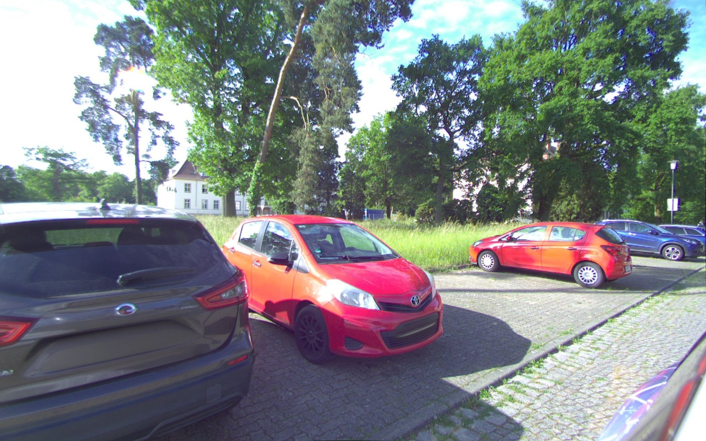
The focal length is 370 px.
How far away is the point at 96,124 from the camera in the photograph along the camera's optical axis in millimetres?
39608

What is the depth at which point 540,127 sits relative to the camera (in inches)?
1431

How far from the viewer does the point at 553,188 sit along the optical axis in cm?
3414

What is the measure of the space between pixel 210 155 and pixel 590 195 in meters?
50.0

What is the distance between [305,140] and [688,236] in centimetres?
2005

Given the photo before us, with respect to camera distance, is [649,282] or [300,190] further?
[300,190]

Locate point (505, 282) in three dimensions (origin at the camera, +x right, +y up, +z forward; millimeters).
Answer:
(3731, -1510, 8674)

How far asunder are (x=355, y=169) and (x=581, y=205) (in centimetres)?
3171

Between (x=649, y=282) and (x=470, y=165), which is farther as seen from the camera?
(x=470, y=165)

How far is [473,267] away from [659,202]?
6739 cm

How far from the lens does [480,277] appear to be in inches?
358

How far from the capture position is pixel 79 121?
37865 mm

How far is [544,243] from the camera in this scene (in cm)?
934

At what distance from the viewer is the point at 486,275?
942 cm

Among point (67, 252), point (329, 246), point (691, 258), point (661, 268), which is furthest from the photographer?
point (691, 258)

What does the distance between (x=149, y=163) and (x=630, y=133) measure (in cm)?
4639

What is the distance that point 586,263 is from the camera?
28.2ft

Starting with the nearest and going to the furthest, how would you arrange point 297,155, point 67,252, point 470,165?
point 67,252 < point 297,155 < point 470,165

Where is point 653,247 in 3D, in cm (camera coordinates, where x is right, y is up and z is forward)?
(1307, -127, 1563)

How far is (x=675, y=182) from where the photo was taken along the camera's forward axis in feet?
184

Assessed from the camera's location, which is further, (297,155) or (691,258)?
(297,155)

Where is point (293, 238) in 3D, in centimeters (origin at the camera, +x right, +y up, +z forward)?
(-66, -26, 443)

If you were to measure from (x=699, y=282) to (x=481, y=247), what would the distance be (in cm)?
539
